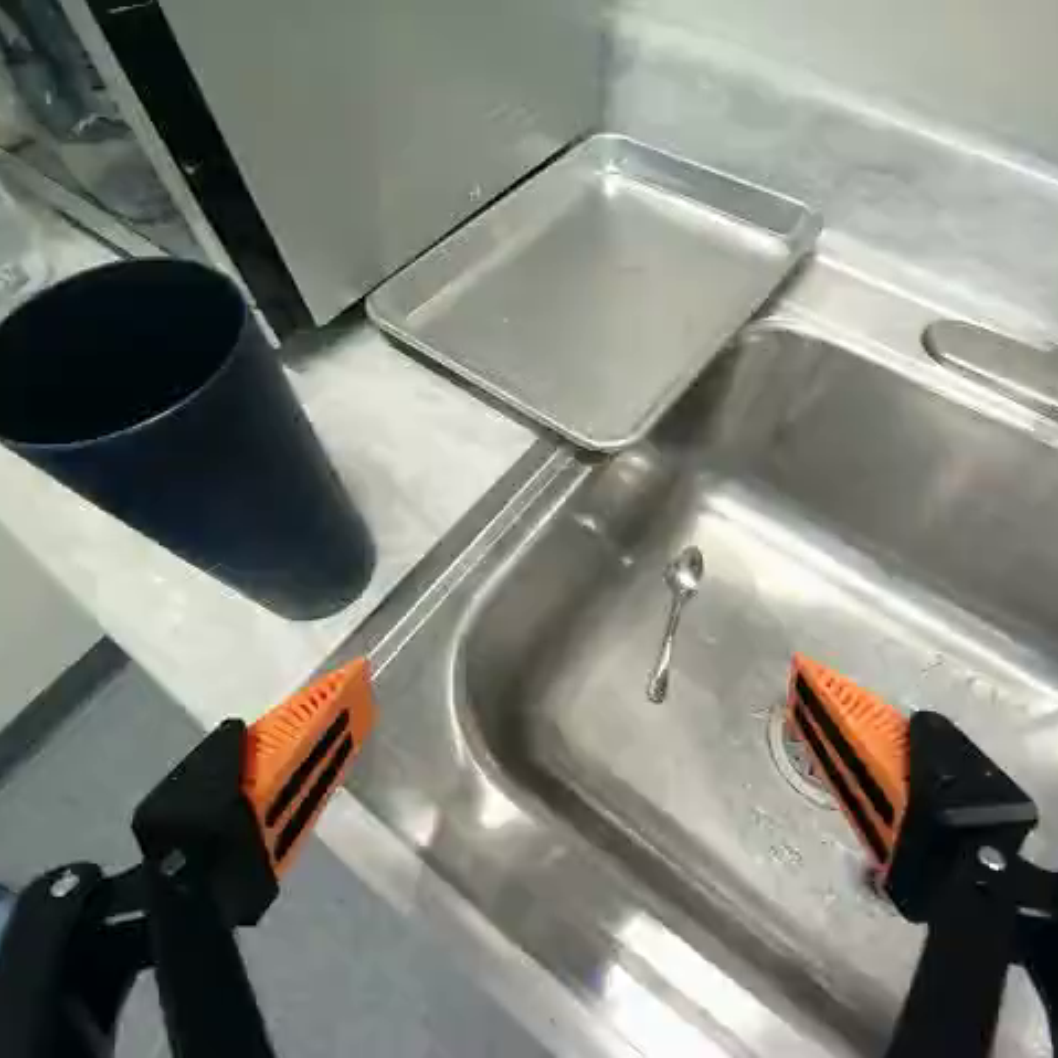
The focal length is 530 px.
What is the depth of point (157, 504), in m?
0.178
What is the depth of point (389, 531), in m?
0.327
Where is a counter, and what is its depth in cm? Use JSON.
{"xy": [392, 405], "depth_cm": 37.1}
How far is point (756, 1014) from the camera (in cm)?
21.0
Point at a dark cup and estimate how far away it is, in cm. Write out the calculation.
Position in the image: (215, 471)
Endpoints: (133, 528), (262, 330)
Size in the image = sqrt((262 - 133)^2 + (528 - 330)^2) = 236 px
Physical size: about 8.4 cm
Distance = focal length * physical size / size in the image = 530 * 8.4 / 236 = 18.9 cm
